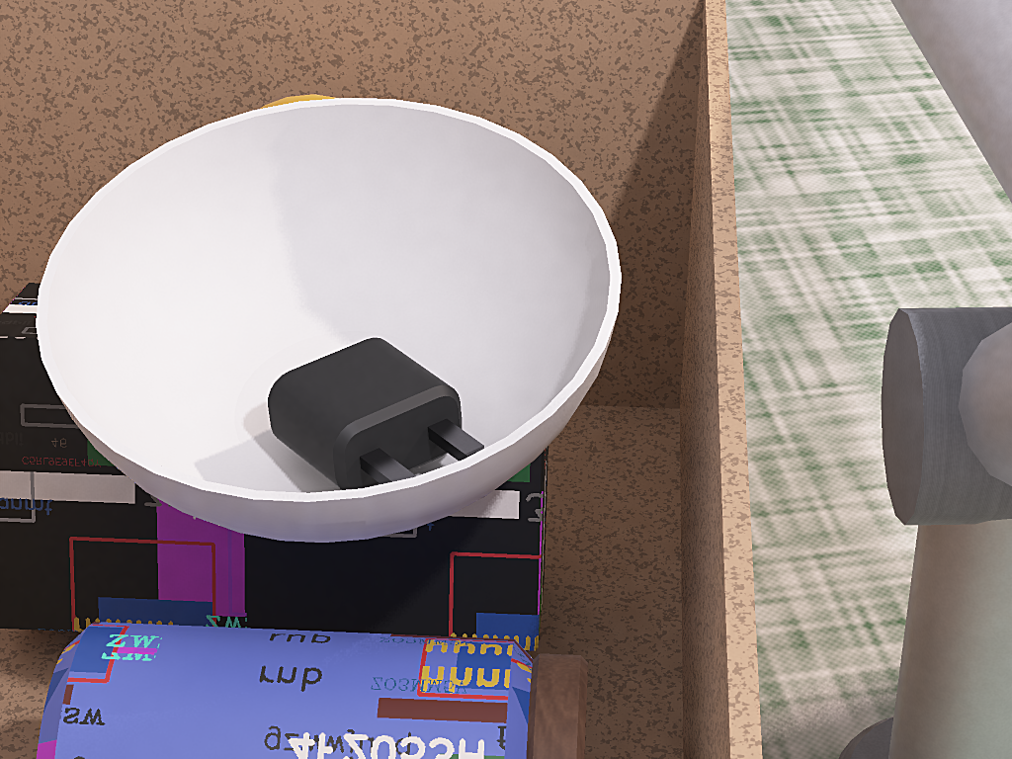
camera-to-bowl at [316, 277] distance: 74.1 cm
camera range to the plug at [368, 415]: 66.4 cm
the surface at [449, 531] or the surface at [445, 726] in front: the surface at [445, 726]
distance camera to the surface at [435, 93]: 83.2 cm
